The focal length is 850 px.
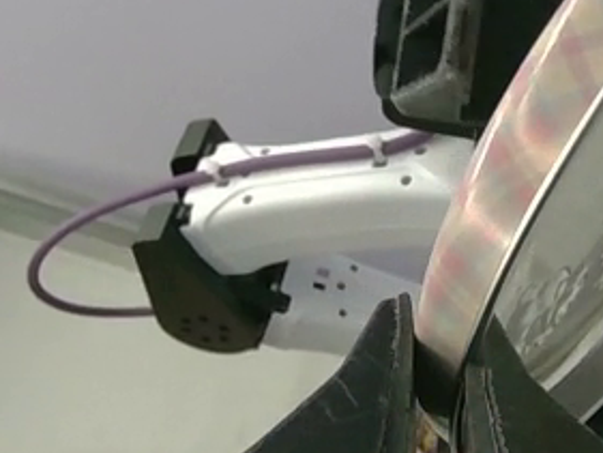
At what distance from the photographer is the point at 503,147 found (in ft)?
0.357

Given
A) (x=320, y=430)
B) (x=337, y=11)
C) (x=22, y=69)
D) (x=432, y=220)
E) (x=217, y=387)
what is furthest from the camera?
(x=217, y=387)

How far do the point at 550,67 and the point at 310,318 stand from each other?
0.441m

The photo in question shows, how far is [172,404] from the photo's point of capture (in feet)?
9.401

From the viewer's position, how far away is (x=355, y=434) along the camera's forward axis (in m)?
0.088

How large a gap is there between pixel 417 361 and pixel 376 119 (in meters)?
0.689

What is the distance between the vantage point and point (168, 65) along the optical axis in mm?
815

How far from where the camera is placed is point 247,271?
1.660 ft

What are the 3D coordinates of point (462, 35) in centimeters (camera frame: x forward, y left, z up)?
(19.5, -3.8, 4.5)

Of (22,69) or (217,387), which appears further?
(217,387)

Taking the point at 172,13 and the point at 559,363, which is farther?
the point at 172,13

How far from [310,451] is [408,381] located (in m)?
0.029

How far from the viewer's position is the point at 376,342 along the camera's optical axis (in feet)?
0.398

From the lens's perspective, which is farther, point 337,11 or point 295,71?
point 295,71

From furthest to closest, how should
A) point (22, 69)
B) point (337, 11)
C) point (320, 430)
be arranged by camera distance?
point (22, 69) → point (337, 11) → point (320, 430)

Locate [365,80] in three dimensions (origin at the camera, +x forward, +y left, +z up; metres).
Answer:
(0.779, -0.060, 0.134)

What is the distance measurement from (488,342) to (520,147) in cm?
2.9

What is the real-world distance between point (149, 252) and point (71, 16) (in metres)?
0.395

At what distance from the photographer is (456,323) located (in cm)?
11.7

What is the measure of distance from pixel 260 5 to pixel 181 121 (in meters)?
0.155

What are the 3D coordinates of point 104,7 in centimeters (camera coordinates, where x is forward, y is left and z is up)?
(78.9, 17.2, 19.5)

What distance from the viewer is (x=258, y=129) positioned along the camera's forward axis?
0.840 m

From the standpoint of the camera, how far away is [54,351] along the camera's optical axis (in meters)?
2.917
